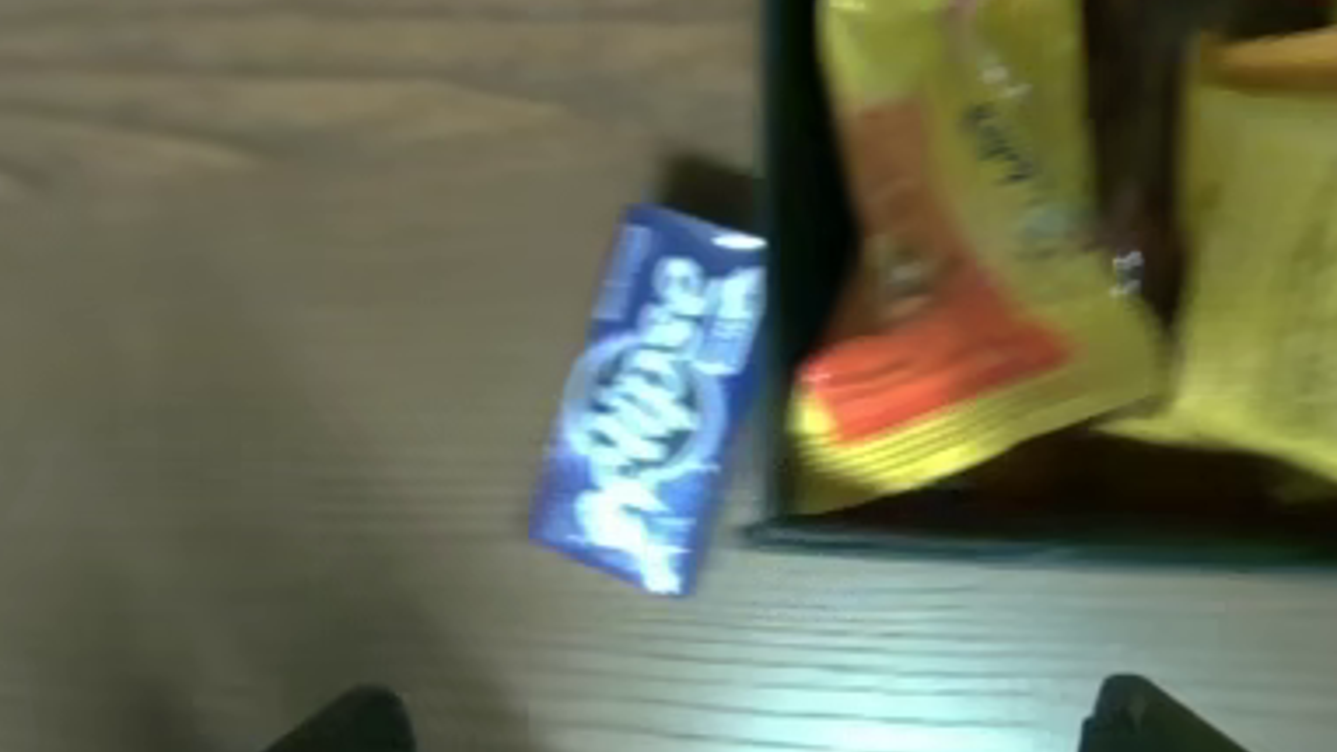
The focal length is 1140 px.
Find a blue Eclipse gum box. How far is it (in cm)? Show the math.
Location: (656, 407)
Edges: (606, 567), (709, 225)
Span in the image = √((709 - 606)² + (567 - 225)²) = 357 px
Actual span ≈ 7.4 cm
Depth = focal length × actual span / span in the image = 1140 × 7.4 / 357 = 23.6 cm
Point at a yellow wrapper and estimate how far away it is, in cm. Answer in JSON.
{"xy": [988, 351], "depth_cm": 15.7}
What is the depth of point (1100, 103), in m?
0.190
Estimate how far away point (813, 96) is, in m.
0.177
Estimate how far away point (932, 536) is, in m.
0.166
